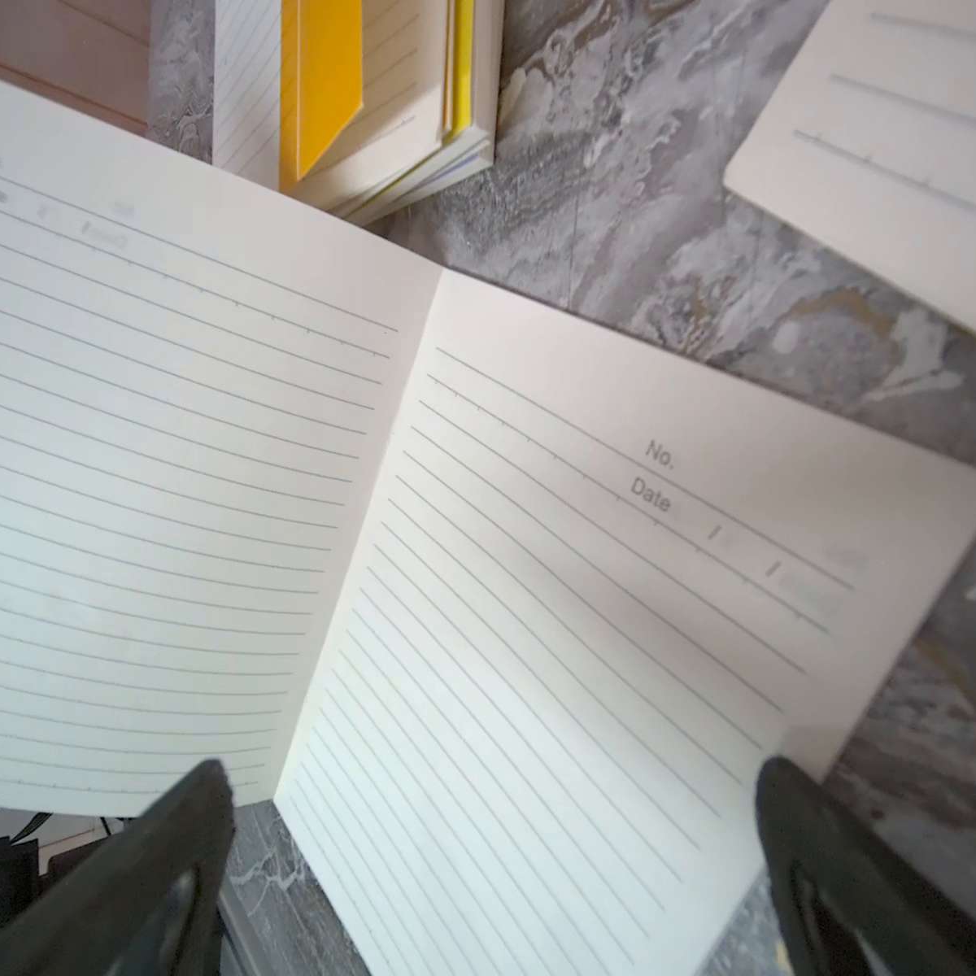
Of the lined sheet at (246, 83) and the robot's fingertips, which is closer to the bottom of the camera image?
The robot's fingertips are closer to the bottom edge than the lined sheet at (246, 83).
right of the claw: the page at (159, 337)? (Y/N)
N
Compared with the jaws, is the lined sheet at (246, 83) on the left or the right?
Left for the lined sheet at (246, 83).
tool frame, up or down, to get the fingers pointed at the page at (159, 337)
In the gripper frame, the vertical direction toward the page at (159, 337) is up.
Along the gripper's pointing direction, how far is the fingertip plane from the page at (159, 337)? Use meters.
The page at (159, 337) is 0.089 meters ahead.
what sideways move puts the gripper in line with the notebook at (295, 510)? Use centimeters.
6.9 centimeters left to line up with the notebook at (295, 510).
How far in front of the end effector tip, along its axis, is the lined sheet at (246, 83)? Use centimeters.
About 17.5 centimeters, forward only.
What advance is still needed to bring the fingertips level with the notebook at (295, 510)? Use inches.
Still 3.7 inches.
